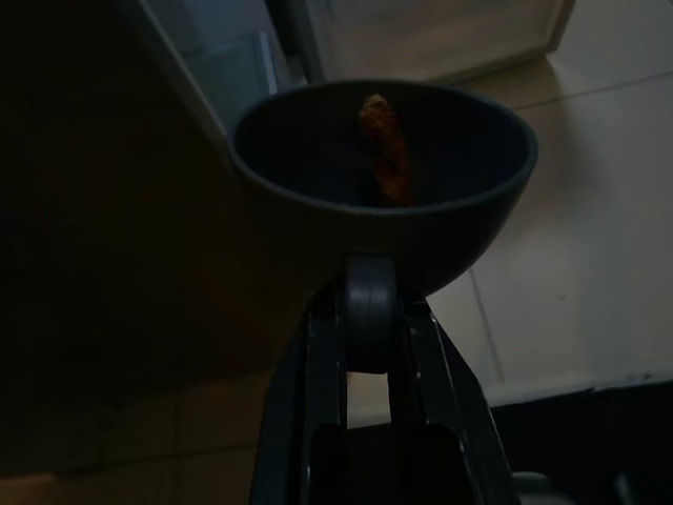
**Question:** the spot at (519, 385) vs the spot at (441, 339), which is further away
**Answer:** the spot at (519, 385)

**Question:** checking depth order, the spot at (387, 23) or the dark round bowl at (442, 234) nearer the camera?
**Answer:** the dark round bowl at (442, 234)

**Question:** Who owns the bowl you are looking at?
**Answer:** I can't tell who owns the bowl from a photo.

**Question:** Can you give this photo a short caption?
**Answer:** A robot gripper holds up a dark bowl above a tiled floor in a dimly lit room.

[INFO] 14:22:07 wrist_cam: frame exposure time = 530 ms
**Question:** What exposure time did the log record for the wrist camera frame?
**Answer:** The log recorded an exposure time of 530 ms.

**Question:** Need depth of the spot at (519, 369) from the camera. Answer in cm.
**Answer:** 65.4 cm

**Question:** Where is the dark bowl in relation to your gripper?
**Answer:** The dark bowl is held at the tip of my gripper, between its fingers.

